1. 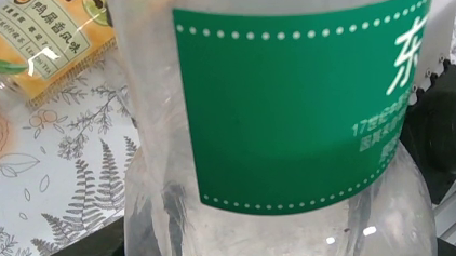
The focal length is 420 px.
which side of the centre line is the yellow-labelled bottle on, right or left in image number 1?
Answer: left
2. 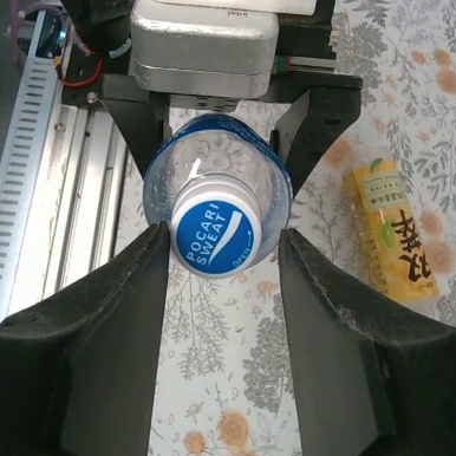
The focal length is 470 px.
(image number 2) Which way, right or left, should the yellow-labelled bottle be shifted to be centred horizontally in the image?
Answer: left
